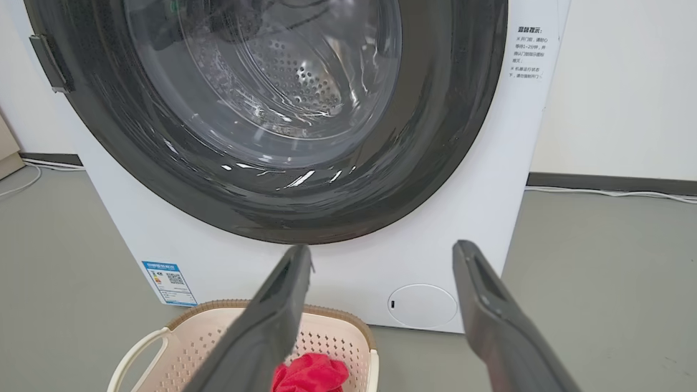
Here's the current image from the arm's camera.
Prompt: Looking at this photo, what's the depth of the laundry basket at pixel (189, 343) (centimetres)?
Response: 49.3 cm.

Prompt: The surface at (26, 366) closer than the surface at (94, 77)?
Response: No.

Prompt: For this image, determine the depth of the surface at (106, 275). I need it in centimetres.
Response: 79.5 cm.

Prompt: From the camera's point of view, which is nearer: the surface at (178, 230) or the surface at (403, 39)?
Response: The surface at (403, 39).

